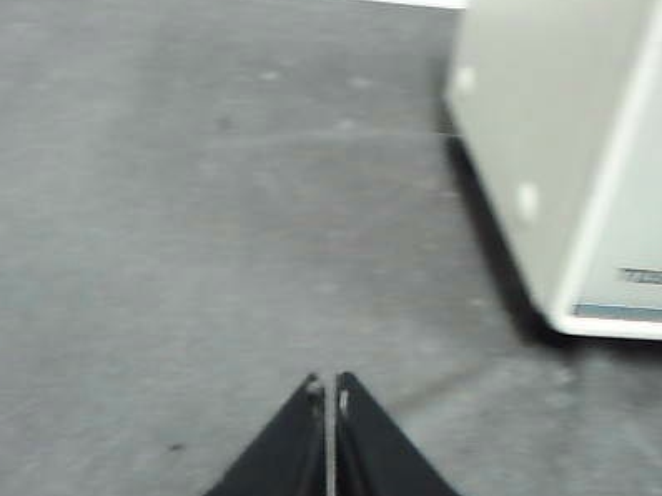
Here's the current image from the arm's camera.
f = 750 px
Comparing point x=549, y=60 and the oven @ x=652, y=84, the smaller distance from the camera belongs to the oven @ x=652, y=84.
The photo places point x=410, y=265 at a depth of 35.6 centimeters.
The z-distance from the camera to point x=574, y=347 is 32.1 centimeters.
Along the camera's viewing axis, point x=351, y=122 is 47.5 centimeters out.
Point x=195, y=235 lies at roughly 35.4 centimeters from the camera.
